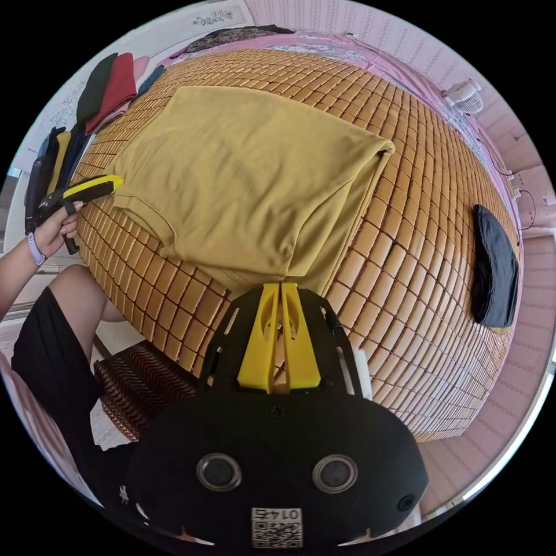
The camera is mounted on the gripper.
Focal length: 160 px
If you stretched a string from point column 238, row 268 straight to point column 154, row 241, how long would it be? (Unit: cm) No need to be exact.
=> 14
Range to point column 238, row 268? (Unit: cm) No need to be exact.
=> 18
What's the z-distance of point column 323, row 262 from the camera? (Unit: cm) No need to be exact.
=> 18
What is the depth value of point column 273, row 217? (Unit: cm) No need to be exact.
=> 18
